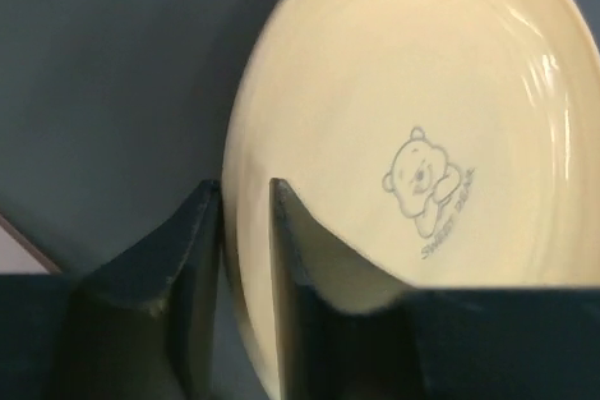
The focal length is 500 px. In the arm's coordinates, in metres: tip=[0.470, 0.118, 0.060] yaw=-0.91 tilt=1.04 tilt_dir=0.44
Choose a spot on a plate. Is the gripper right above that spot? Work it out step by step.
Plate: pixel (425, 91)
Spot straight below the gripper: (241, 191)
Error right in the picture ~ 0.080 m
Error up in the picture ~ 0.038 m
Picture right, in the arm's axes = (cos(yaw), sin(yaw)) = (cos(-0.91), sin(-0.91)) = (0.614, -0.790)
Picture up, in the arm's axes = (-sin(yaw), cos(yaw)) = (0.790, 0.614)
Move = error right * picture right + error up * picture up = 0.080 * (0.614, -0.790) + 0.038 * (0.790, 0.614) = (0.079, -0.040) m
Target = tip + move = (0.470, 0.118) + (0.079, -0.040) = (0.549, 0.078) m
Length of the move = sqrt(0.079**2 + (-0.040)**2) = 0.089 m
Lined up (within 0.02 m)? 0.089 >= 0.02, so no
